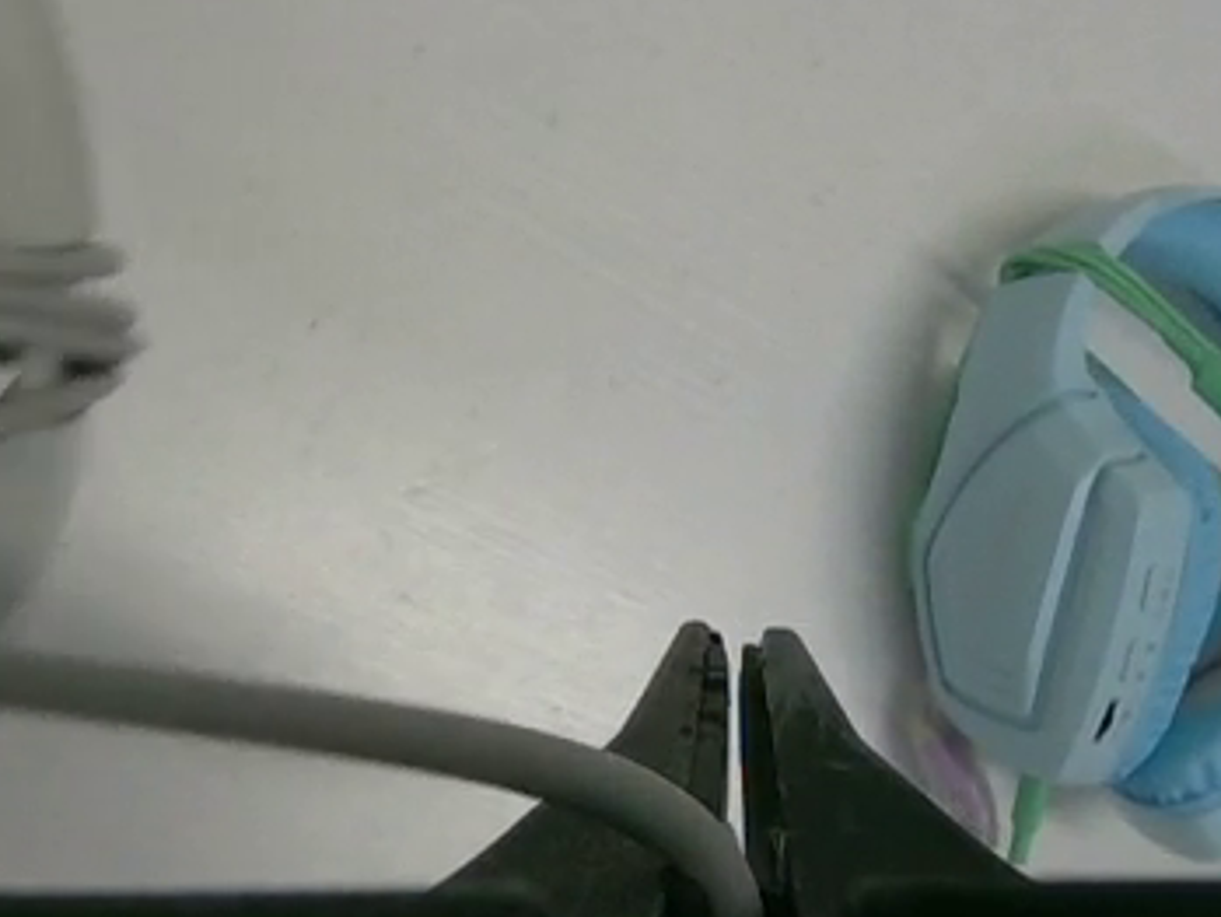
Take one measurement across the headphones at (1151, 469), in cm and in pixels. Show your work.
Physical size ~ 20.2 cm
Edges: (1120, 201), (1196, 855)
Apparent size = sqrt((1196 - 1120)**2 + (855 - 201)**2) = 658 px
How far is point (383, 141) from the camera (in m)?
0.39
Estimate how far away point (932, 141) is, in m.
0.47
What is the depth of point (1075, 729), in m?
0.39
